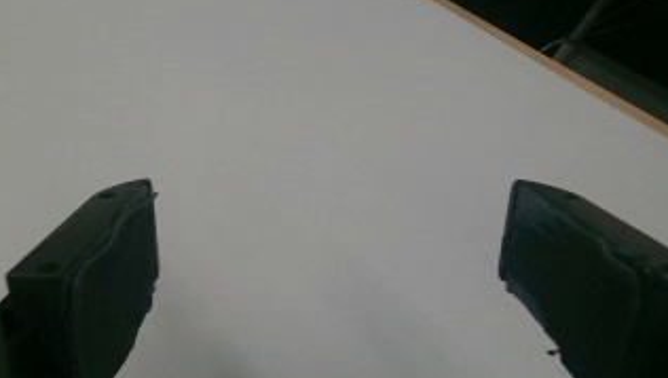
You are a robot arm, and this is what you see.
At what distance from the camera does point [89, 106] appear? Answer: 19.0 cm
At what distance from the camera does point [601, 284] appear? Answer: 7.6 cm
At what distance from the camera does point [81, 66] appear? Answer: 20.6 cm
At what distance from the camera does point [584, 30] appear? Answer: 147.6 cm
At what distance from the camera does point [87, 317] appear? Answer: 6.6 cm
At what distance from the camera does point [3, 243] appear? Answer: 13.5 cm
